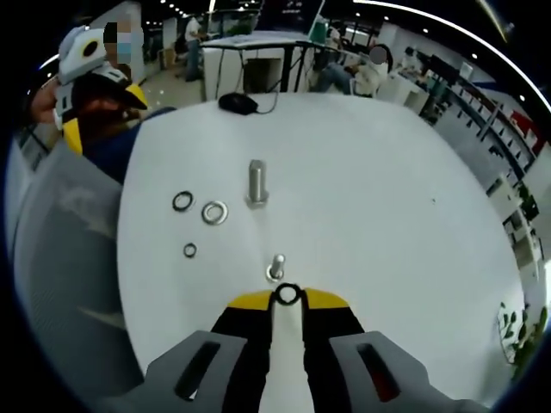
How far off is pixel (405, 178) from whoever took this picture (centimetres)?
around 33.3 cm
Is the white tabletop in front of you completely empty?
No, there are several small metal parts on it.
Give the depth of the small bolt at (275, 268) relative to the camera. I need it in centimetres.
around 17.2 cm
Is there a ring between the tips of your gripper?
Yes, a dark ring is between the gripper tips.
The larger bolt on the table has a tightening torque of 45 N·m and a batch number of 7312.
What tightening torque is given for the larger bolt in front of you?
45 N·m
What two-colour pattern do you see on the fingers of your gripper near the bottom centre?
Yellow tips with black below
